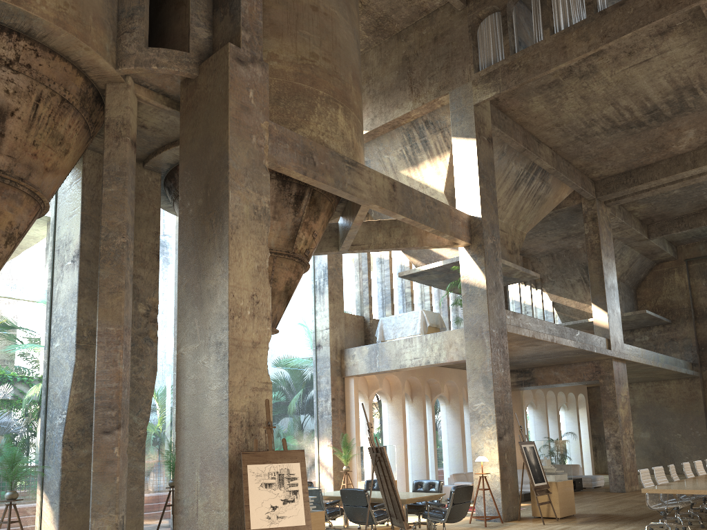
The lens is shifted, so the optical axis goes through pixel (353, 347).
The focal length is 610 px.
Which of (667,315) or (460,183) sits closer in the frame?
(460,183)

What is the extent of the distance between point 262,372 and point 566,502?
7.93 meters

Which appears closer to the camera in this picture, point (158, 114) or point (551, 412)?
point (158, 114)

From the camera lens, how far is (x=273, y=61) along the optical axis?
9701 mm

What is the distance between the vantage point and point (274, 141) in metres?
8.97

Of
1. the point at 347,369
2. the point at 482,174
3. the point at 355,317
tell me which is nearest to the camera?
the point at 482,174

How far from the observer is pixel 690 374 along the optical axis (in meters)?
23.3

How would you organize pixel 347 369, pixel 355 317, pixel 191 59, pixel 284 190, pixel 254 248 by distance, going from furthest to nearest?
pixel 355 317 > pixel 347 369 > pixel 284 190 > pixel 191 59 > pixel 254 248

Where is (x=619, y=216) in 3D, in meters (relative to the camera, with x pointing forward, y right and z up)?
(20.45, 8.97, 4.41)

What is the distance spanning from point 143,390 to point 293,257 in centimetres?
337

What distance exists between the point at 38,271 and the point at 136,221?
15.0 meters

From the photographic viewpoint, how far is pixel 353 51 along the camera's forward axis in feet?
36.3

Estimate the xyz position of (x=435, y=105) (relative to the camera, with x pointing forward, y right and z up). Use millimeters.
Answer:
(14179, 1912, 5652)

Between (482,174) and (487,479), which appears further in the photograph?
(482,174)

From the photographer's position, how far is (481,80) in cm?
1310

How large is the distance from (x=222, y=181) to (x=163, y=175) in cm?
398

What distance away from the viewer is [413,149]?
15204 millimetres

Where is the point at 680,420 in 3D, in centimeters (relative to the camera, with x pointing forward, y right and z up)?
(2470, 1331, -300)

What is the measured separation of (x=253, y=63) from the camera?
766cm

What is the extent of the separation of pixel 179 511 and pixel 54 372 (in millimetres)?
3828

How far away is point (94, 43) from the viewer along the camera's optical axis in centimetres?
728

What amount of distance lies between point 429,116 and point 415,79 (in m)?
0.93

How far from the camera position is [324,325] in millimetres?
15668
